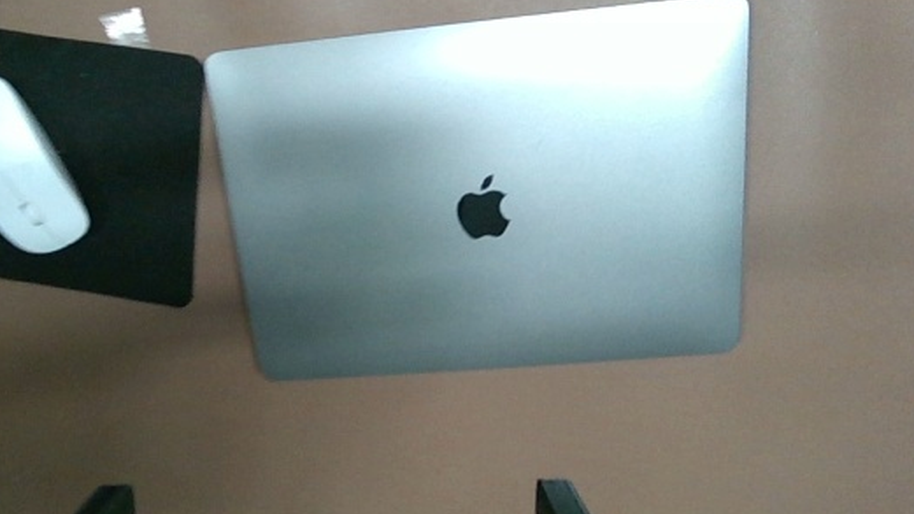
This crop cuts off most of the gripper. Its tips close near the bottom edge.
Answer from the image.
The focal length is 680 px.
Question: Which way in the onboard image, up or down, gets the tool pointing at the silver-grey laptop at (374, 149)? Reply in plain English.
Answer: It's up.

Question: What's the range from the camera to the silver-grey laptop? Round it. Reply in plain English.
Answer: Approximately 0.40 m.

